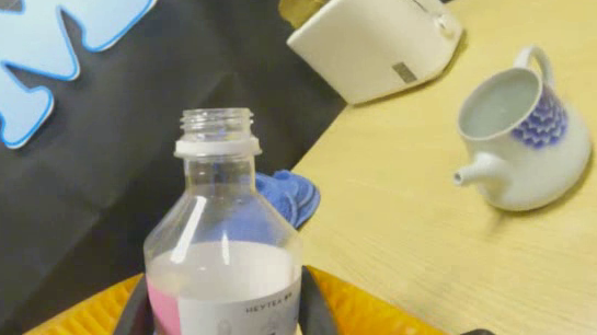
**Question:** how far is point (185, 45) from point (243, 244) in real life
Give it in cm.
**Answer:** 48.3

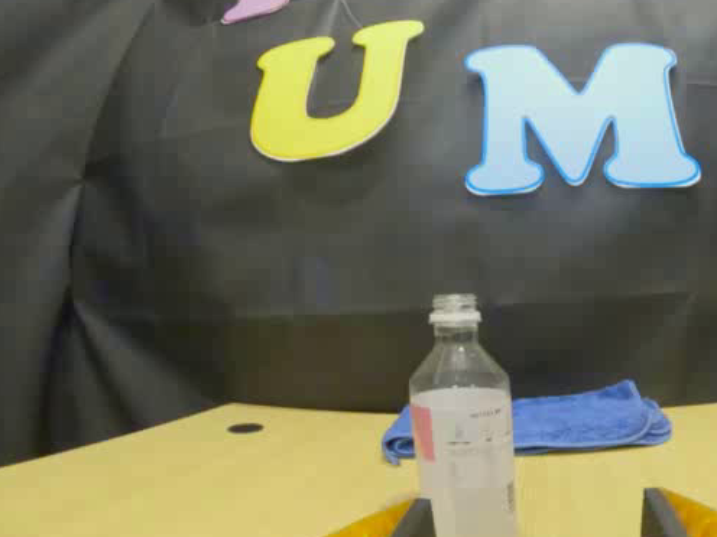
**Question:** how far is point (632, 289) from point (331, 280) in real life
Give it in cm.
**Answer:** 46.9

